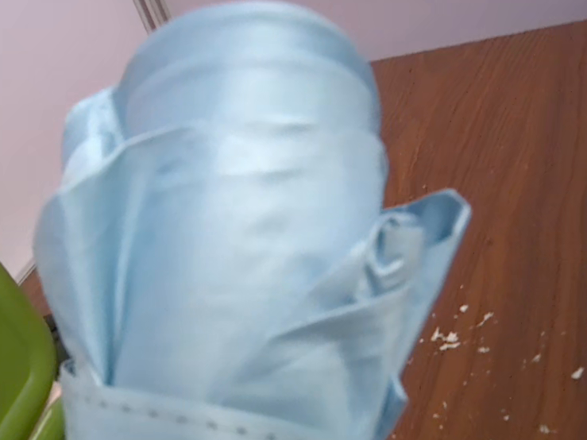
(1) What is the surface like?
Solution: It is a brown wood-grain surface with small white flakes scattered on it.
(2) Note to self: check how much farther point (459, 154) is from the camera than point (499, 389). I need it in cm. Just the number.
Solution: 17.1
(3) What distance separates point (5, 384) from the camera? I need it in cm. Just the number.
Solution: 16.2
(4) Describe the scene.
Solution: A folded, shiny light blue fabric item that looks like a closed umbrella fills much of the view, slightly blurred. Behind it is a brown wood-grain surface with small white crumbs or flakes scattered on it, and a pale wall runs along the top and left. Part of a bright green object shows at the lower left edge.
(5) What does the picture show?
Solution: A close-up of a bundled light blue fabric item, apparently a folded umbrella, in front of a brown wood-grain surface with white bits on it.
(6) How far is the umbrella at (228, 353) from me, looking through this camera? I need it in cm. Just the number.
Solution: 6.1
